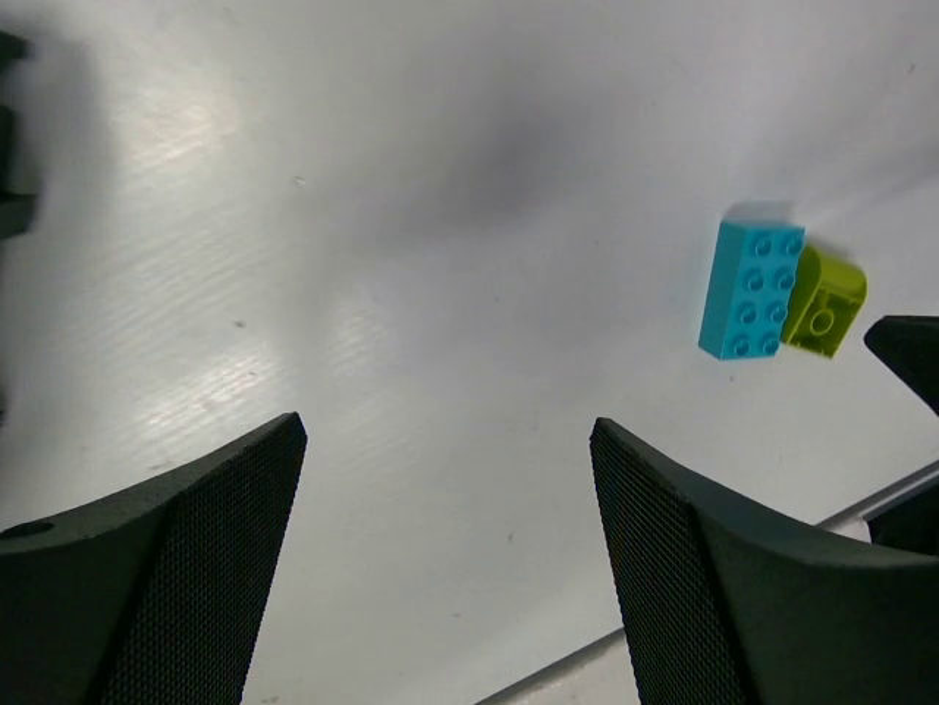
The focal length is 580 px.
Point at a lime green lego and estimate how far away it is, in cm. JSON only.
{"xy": [829, 293], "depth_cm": 26.5}
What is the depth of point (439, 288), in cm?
24.5
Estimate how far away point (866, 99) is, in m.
0.25
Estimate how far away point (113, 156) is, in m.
0.20
